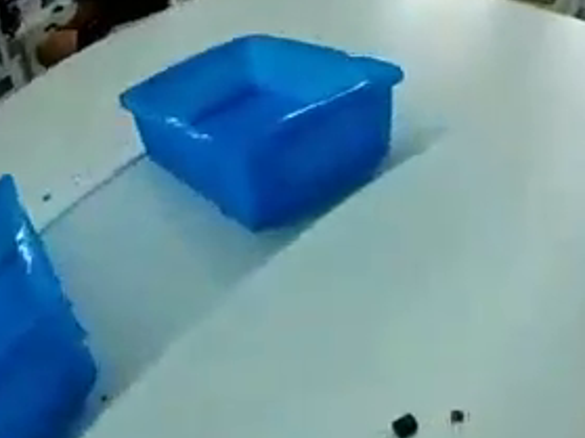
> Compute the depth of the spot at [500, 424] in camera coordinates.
13.2 centimeters
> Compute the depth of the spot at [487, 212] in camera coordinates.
21.8 centimeters
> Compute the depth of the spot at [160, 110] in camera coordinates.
32.0 centimeters
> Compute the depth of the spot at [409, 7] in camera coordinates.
57.1 centimeters
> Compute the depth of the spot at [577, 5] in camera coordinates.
145.0 centimeters
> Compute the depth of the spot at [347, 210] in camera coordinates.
23.7 centimeters
